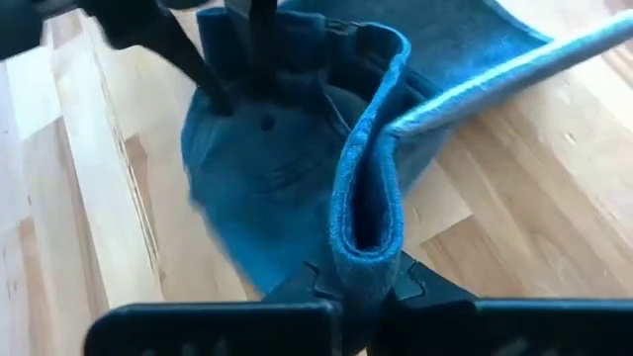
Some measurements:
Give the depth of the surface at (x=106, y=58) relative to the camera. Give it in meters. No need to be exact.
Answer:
About 0.27 meters from the camera.
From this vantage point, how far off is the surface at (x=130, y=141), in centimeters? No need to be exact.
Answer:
Depth: 24 centimeters.
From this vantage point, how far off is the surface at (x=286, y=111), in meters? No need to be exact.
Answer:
Roughly 0.20 meters from the viewpoint.
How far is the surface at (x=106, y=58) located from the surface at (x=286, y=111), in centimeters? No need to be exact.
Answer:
My estimate is 18 centimeters.
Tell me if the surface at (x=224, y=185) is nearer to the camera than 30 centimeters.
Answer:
yes
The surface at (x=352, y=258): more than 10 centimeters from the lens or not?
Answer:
no
